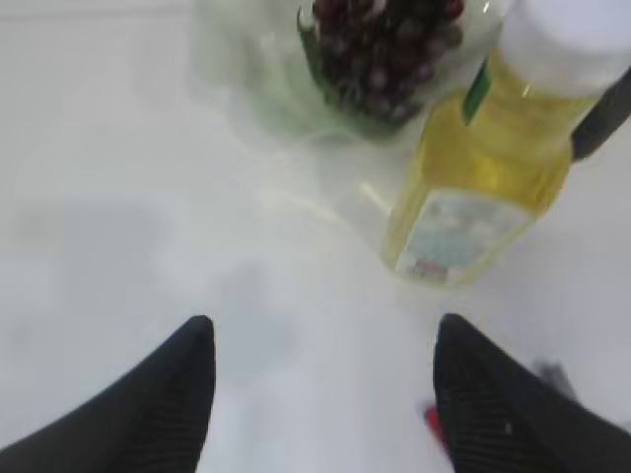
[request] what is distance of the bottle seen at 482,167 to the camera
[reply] Along the camera's viewing axis, the bottle seen at 482,167 is 20 cm out.
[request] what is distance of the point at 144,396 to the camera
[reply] Along the camera's viewing axis, the point at 144,396 is 8 cm out.
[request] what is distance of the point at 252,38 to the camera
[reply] Along the camera's viewing axis, the point at 252,38 is 39 cm out.
